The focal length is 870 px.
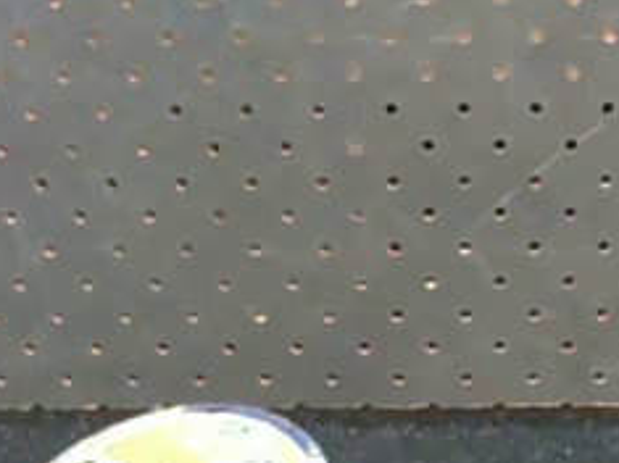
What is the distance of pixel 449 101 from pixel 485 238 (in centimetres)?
5.2

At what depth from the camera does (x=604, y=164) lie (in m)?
0.29

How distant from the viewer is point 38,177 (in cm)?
34.3

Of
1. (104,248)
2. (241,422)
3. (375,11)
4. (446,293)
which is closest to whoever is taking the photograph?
(241,422)

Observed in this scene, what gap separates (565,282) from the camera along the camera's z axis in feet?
1.02

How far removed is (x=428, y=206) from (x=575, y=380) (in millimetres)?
89

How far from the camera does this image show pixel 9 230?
35.1 centimetres

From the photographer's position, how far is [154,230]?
33.9cm

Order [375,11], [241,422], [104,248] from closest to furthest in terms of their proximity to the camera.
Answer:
1. [241,422]
2. [375,11]
3. [104,248]

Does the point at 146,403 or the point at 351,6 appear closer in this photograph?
the point at 351,6

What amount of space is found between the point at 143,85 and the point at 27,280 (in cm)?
9.0

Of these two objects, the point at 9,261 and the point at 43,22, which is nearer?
the point at 43,22

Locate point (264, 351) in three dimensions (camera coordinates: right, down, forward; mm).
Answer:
(-15, 46, 343)

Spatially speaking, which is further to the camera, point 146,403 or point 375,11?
point 146,403

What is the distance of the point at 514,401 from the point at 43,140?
0.20m

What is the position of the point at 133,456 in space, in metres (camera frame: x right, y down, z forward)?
(-0.050, 0.066, 0.266)

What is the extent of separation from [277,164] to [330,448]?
107 millimetres

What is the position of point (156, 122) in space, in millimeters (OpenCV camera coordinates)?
(-52, -39, 327)

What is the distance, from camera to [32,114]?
0.34 metres

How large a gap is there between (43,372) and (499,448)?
0.594 feet

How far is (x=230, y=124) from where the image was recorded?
0.32 metres

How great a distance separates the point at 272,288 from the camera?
33.5 cm

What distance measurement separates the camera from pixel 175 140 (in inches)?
12.90
